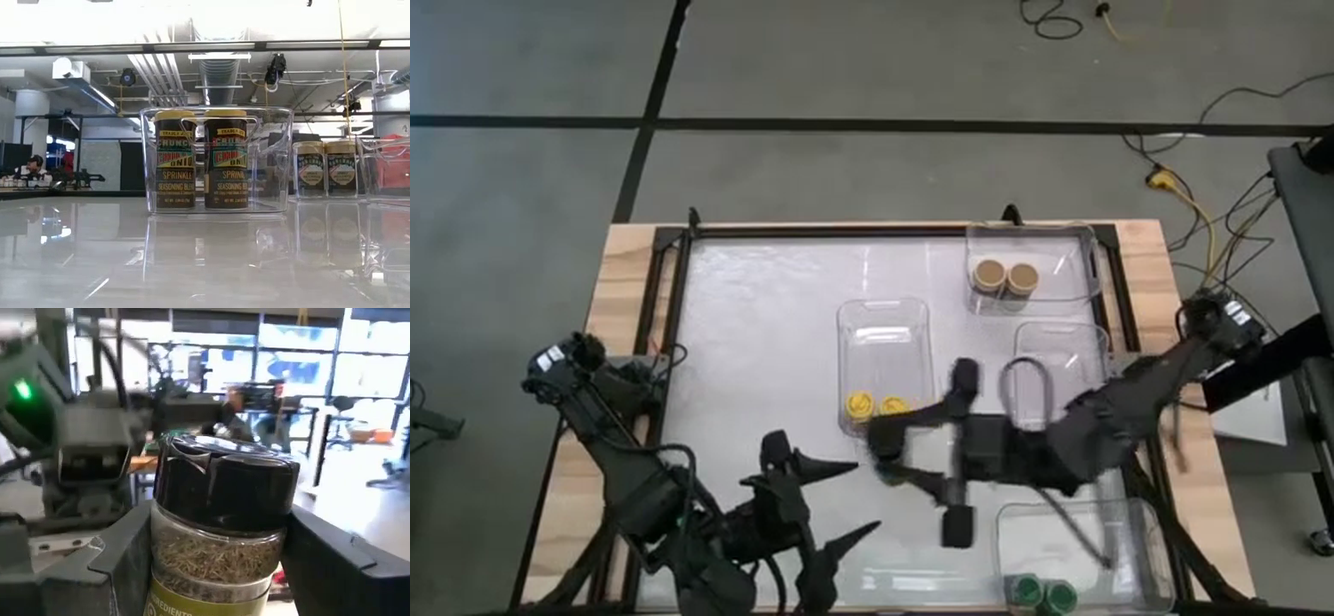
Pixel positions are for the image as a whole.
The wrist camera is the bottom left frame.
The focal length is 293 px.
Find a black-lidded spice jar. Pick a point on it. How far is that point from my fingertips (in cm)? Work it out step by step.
Where the fingertips would meet: pixel (221, 518), depth ~ 10.9 cm
Black-lidded spice jar: pixel (220, 530), depth ~ 7.9 cm
Forward = object depth - fingertip depth = 7.9 - 10.9 = -3.0 cm
Right of the fingertips ~ -0.3 cm
Down from the fingertips ~ -0.2 cm
Total distance = sqrt(forward**2 + right**2 + down**2) = sqrt((-3.0)**2 + (-0.3)**2 + (-0.2)**2) = 3.0 cm
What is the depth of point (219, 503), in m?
0.078
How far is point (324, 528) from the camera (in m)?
0.083
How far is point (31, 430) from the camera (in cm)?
21.8
